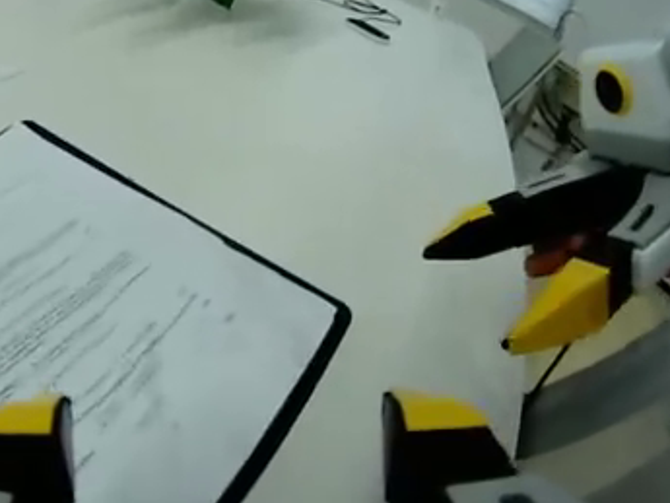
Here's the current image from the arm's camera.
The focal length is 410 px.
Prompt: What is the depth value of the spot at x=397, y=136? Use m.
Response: 0.457 metres

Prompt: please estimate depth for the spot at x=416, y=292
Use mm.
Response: 290 millimetres

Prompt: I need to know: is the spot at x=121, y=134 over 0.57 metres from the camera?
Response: no

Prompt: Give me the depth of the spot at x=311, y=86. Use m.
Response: 0.488 metres

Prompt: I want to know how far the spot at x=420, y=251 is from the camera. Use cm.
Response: 32.4 centimetres

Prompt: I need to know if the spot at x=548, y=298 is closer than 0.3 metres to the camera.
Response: yes

